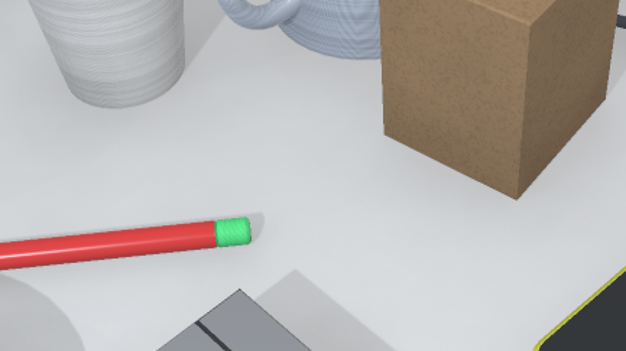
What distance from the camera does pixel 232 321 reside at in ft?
1.207

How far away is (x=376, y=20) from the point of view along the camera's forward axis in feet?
1.567

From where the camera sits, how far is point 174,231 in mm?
421

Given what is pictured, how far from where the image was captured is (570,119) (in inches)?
17.39

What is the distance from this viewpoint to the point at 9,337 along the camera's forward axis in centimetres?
40.7
